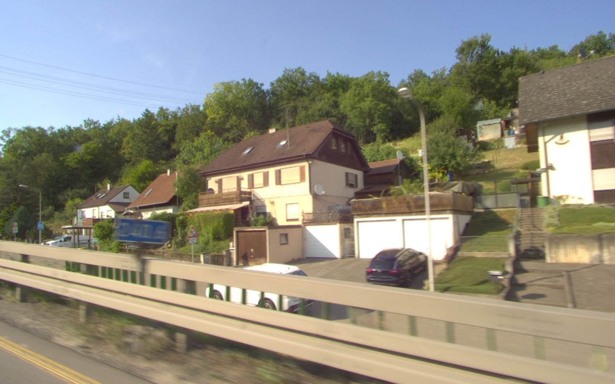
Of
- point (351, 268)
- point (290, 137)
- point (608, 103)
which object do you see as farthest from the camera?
point (290, 137)

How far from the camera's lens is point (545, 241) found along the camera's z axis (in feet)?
60.8

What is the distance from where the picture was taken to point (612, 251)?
15125 millimetres

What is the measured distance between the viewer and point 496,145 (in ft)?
147

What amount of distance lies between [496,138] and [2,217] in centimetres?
7117

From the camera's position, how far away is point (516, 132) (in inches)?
1751

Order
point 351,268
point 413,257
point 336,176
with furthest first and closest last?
point 336,176, point 351,268, point 413,257

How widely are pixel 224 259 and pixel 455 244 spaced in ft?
47.2

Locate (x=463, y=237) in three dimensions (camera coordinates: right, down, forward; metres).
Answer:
(9.11, 2.55, 20.79)

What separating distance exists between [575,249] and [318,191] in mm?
15500

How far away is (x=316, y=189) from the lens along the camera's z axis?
26.4 meters

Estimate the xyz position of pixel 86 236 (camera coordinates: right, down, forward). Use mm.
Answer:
(-27766, 5351, 43142)

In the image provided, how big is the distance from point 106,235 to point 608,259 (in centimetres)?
3397

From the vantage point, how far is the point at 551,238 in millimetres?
16237

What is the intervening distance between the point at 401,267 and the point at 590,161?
1595cm

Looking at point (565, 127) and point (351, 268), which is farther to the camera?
point (565, 127)

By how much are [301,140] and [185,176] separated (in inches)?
531

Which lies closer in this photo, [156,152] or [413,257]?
[413,257]

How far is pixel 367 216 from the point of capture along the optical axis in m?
22.5

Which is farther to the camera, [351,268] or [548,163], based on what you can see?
[548,163]

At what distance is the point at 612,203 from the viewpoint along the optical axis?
21.8 metres

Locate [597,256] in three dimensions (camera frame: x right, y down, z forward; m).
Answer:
(12.34, 2.67, 15.35)

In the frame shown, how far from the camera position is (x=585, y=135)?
895 inches
